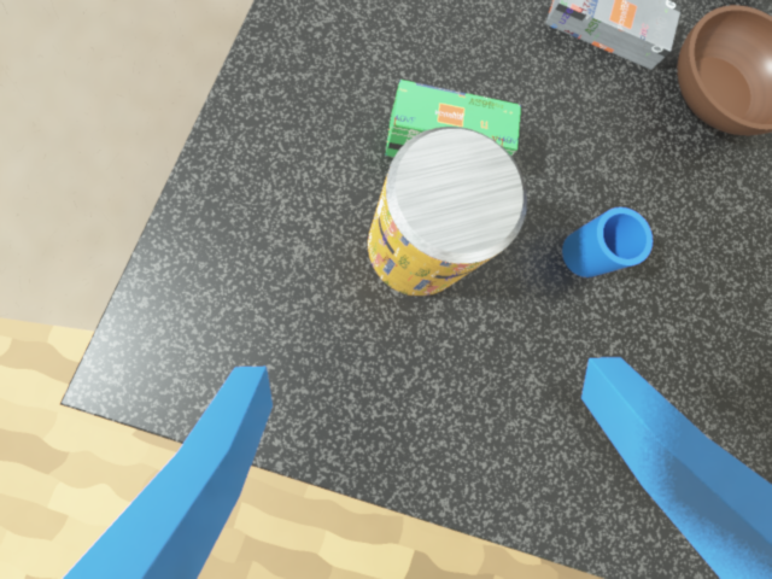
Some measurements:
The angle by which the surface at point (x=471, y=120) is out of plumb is 90°.
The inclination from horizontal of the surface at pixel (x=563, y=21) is 90°.
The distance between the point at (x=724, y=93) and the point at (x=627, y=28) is 0.112 m.
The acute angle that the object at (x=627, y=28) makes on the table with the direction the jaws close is 21°.
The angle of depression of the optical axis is 77°.
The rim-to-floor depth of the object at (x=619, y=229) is 0.042 m.
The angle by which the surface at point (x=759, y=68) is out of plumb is 48°.
